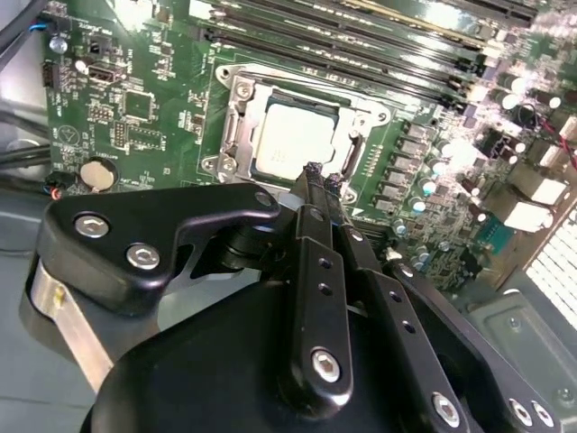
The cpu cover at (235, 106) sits 0.20 metres from the camera.
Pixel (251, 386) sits 0.06 metres from the camera.
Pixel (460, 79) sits 0.19 metres from the camera.
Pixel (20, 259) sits 0.21 metres from the camera.
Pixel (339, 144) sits 0.21 metres from the camera.
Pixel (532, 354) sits 0.19 metres from the camera.
